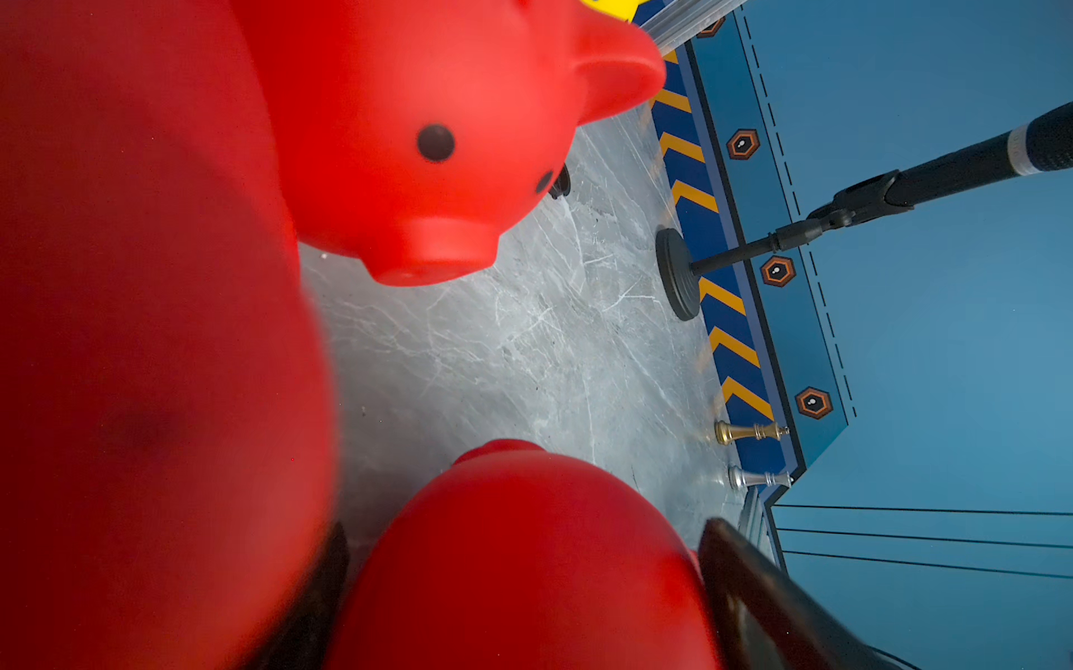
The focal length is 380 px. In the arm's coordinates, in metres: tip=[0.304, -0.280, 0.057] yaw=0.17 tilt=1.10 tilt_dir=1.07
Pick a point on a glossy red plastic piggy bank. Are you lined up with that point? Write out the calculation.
Glossy red plastic piggy bank: pixel (527, 568)
Going straight down, the gripper lands at: (525, 541)
Gap right in the image ≈ -0.019 m
Gap up in the image ≈ 0.000 m
Image right, in the arm's axes = (cos(yaw), sin(yaw)) = (cos(0.17), sin(0.17)) = (0.986, 0.169)
Image up, in the arm's axes = (-sin(yaw), cos(yaw)) = (-0.169, 0.986)
Move = gap right × image right + gap up × image up = -0.019 × (0.986, 0.169) + 0.000 × (-0.169, 0.986) = (-0.019, -0.003) m
Target = tip + move = (0.304, -0.280) + (-0.019, -0.003) = (0.285, -0.283) m
Distance to move = √((-0.019)² + (-0.003)²) = 0.019 m
Lined up (within 0.02 m)? 0.019 < 0.02, so yes
